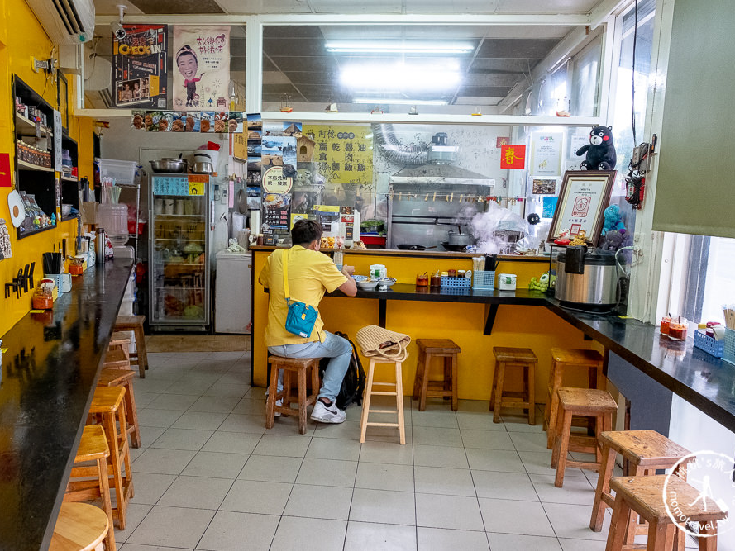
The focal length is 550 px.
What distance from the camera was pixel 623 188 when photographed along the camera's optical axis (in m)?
3.98

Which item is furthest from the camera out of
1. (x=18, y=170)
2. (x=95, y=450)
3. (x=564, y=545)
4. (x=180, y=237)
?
(x=180, y=237)

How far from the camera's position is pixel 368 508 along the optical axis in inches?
111

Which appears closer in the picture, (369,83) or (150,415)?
(150,415)

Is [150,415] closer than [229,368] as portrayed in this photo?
Yes

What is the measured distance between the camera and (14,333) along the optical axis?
2.61 meters

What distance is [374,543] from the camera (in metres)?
2.50

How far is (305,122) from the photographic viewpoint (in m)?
4.58

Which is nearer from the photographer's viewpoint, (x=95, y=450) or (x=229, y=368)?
(x=95, y=450)

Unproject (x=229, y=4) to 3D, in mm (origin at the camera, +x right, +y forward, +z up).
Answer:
(-1067, 4238, 2093)

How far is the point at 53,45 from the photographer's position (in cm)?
371

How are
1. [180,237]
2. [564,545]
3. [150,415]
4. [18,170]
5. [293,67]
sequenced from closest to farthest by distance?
1. [564,545]
2. [18,170]
3. [150,415]
4. [293,67]
5. [180,237]

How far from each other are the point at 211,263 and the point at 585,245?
4565 millimetres

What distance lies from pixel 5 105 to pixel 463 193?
16.3 feet

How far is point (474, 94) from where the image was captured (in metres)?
5.00

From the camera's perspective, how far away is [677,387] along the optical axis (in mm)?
2129

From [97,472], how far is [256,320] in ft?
8.19

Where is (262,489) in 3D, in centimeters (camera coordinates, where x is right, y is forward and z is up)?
(-57, 296, -115)

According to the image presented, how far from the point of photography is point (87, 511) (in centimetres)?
161

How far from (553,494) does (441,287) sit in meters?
1.72

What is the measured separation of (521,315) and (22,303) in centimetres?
348

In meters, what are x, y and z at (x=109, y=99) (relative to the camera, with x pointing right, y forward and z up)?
(-2.94, 6.22, 2.01)

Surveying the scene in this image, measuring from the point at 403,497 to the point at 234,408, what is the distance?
5.68 feet
